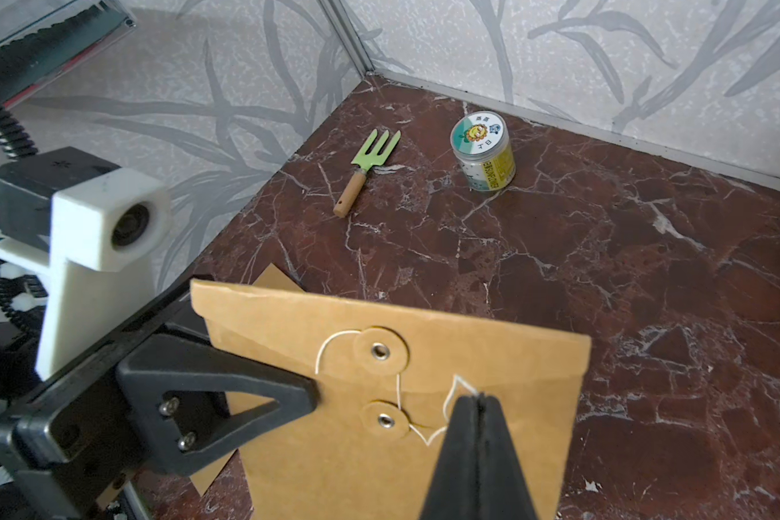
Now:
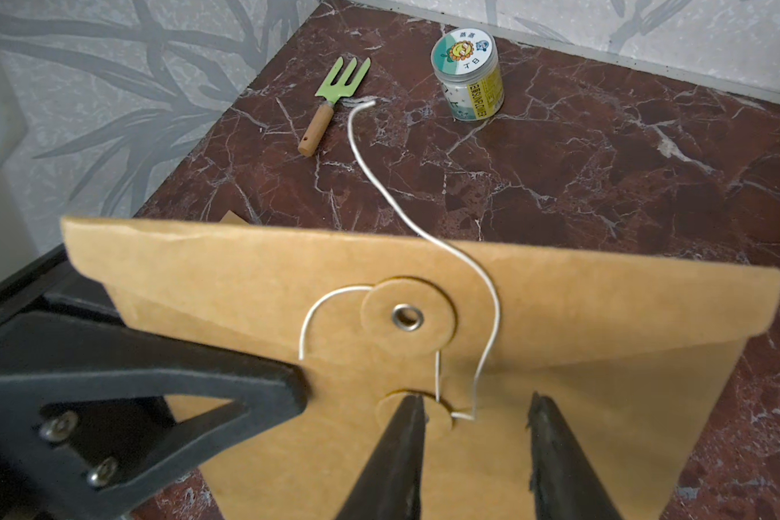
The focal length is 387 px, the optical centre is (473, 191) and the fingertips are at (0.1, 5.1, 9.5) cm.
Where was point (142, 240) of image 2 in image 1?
[233, 296]
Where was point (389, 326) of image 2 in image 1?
[369, 356]
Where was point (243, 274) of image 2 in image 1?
[287, 318]
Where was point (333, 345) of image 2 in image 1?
[336, 366]
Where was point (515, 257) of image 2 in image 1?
[442, 319]
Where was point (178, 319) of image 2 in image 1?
[246, 343]
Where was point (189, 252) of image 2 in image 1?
[259, 304]
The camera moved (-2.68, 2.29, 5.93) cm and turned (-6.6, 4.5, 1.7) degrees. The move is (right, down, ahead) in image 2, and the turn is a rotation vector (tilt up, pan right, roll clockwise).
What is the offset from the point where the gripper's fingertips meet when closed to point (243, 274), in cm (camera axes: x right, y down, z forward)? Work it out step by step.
Same point in image 1: (287, 318)
Lens distortion: small, but non-square pixels can throw off triangulation
Depth ≈ 9.8 cm
Right of the camera = (x - centre x) * depth / focal length = (243 - 473) * 9.8 / 387 = -5.8 cm
Down from the camera = (y - centre y) * depth / focal length = (274 - 191) * 9.8 / 387 = 2.1 cm
Offset = (right, down, depth) - fingertips = (-5.8, 2.1, 9.8) - (0.1, 5.1, 9.5) = (-5.9, -3.0, 0.3) cm
Would the fingertips close on that exact spot? no
